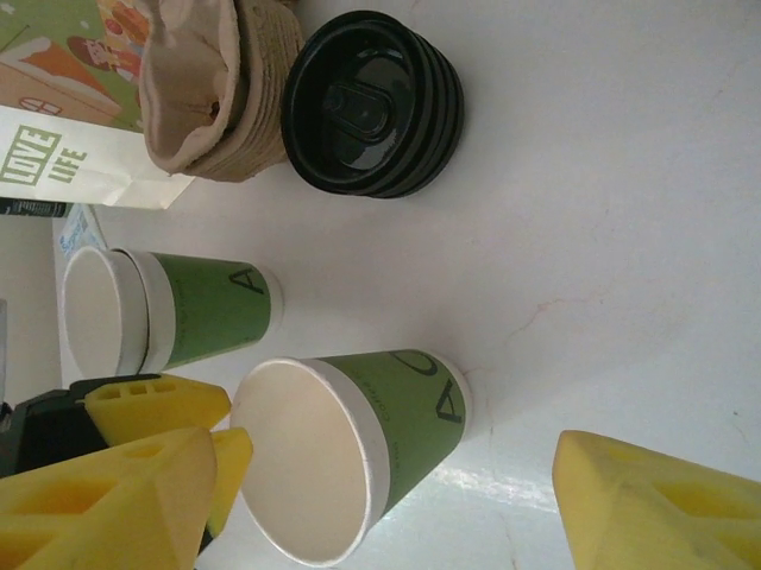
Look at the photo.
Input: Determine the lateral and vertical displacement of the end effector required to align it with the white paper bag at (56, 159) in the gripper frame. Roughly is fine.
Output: left: 24cm and up: 0cm
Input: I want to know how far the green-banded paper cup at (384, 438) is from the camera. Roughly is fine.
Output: ~18cm
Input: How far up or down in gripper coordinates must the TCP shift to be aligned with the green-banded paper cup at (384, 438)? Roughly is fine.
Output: down: 6cm
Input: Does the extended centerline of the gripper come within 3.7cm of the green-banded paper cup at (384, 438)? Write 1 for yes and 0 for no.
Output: 0
